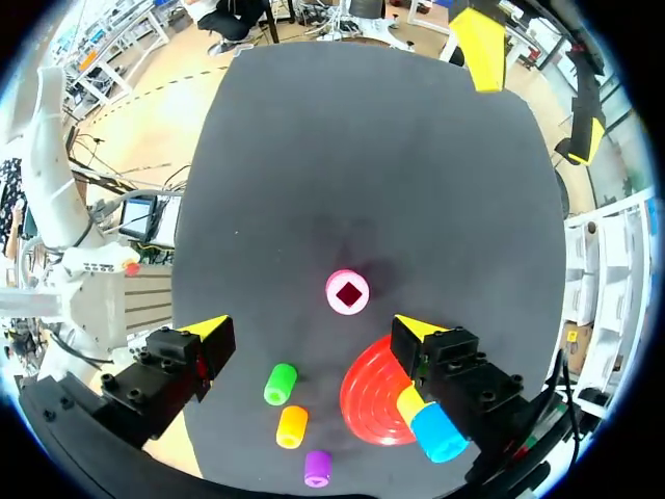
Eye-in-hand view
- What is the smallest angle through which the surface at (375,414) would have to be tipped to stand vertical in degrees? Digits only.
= 89
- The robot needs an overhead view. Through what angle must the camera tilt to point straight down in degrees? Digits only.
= 6
